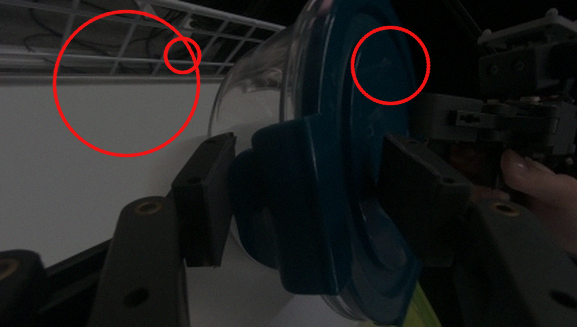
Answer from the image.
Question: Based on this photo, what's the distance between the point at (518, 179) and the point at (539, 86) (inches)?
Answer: around 2.9 in

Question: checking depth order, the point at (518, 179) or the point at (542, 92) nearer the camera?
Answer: the point at (518, 179)

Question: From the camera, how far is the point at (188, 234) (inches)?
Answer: around 3.0 in

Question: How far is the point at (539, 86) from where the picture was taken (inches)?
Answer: around 7.9 in

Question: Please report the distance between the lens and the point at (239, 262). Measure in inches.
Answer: around 6.1 in

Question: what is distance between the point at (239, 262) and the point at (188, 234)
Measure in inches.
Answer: around 3.3 in

